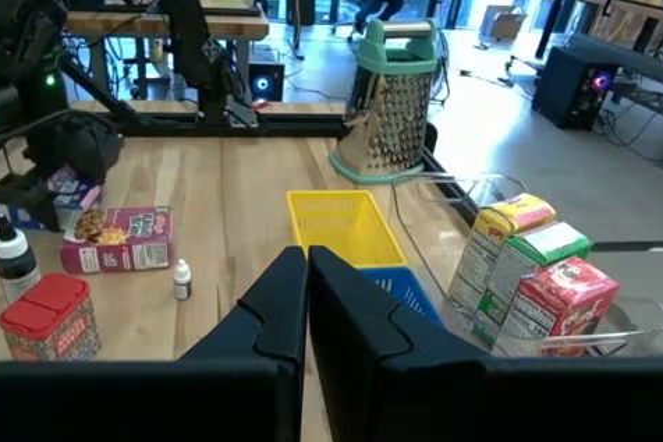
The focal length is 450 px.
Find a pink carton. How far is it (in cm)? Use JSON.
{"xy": [117, 239], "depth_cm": 51.2}
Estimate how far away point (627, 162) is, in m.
2.81
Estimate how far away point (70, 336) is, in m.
0.38
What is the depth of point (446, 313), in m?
0.50
